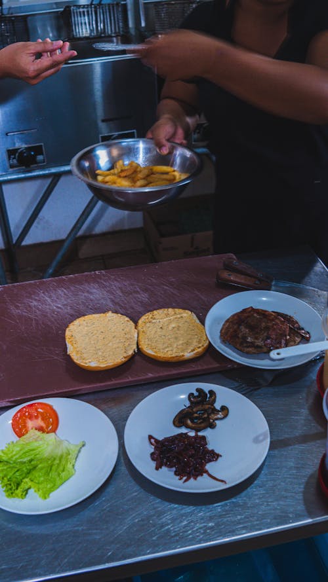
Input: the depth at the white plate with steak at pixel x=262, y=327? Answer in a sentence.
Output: The range from the camera to the white plate with steak at pixel x=262, y=327 is 1.499 meters.
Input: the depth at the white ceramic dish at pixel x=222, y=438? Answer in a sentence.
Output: The range from the camera to the white ceramic dish at pixel x=222, y=438 is 1.343 meters.
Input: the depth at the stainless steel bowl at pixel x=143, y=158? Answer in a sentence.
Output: The range from the camera to the stainless steel bowl at pixel x=143, y=158 is 1.839 meters.
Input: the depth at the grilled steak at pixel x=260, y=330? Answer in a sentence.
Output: The range from the camera to the grilled steak at pixel x=260, y=330 is 1.495 meters.
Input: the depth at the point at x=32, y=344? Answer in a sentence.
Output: The range from the camera to the point at x=32, y=344 is 1.544 meters.
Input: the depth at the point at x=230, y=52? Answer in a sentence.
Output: The range from the camera to the point at x=230, y=52 is 1.641 meters.
